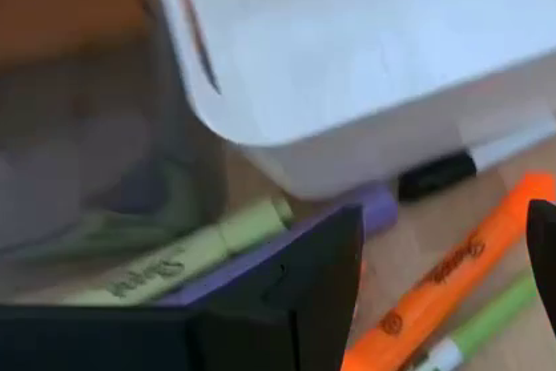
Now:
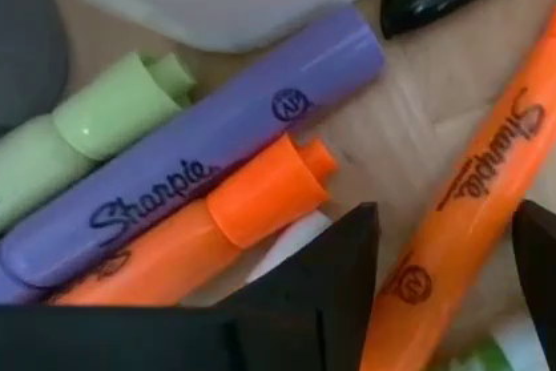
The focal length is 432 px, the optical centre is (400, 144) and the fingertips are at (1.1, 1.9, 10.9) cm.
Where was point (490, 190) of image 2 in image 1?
[447, 282]
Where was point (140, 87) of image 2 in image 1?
[268, 214]
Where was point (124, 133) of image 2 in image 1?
[253, 239]
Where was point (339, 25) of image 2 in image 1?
[376, 193]
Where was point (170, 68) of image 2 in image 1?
[284, 206]
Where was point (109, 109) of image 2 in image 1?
[250, 224]
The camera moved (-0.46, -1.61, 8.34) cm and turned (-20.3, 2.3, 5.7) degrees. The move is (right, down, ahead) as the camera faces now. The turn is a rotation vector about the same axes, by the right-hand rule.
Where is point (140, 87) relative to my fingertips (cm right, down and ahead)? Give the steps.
Match in image 1: (268, 214)
Lens distortion: small
Without the rotation = (268, 214) rotated by (20.3, -2.3, -5.7) degrees = (249, 73)
Shift in x = 249 - 140 = 109 px
Pixels from centre = 249 - 400 = -151 px
Depth = (focal length · move right - pixels from centre · move ahead) / shift = (432 · (-0.46) - (-151) · 8.34) / 109 = (-198.72 - (-1259.34)) / 109 = 1060.62 / 109 = 9.7 cm
Right of the camera = (x - centre x) · depth / focal length = (140 - 400) · 9.7 / 432 = -5.8 cm
Down from the camera = (y - centre y) · depth / focal length = (87 - 144) · 9.7 / 432 = -1.3 cm
From the fingertips = (right, down, depth) - fingertips = (-5.8, -1.3, 9.7) - (1.1, 1.9, 10.9) = (-6.9, -3.2, -1.2) cm
If I closed now, would that point be between the fingertips? no
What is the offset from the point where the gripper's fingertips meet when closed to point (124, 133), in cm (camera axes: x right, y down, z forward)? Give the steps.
Match in image 1: (253, 239)
Lens distortion: small
Without the rotation = (253, 239) rotated by (20.3, -2.3, -5.7) degrees = (239, 100)
Shift in x = 239 - 124 = 115 px
Pixels from centre = 239 - 400 = -161 px
Depth = (focal length · move right - pixels from centre · move ahead) / shift = (432 · (-0.46) - (-161) · 8.34) / 115 = (-198.72 - (-1342.74)) / 115 = 1144.02 / 115 = 9.9 cm
Right of the camera = (x - centre x) · depth / focal length = (124 - 400) · 9.9 / 432 = -6.3 cm
Down from the camera = (y - centre y) · depth / focal length = (133 - 144) · 9.9 / 432 = -0.3 cm
From the fingertips = (right, down, depth) - fingertips = (-6.3, -0.3, 9.9) - (1.1, 1.9, 10.9) = (-7.4, -2.2, -1.0) cm
If I closed now, would that point be between the fingertips? no
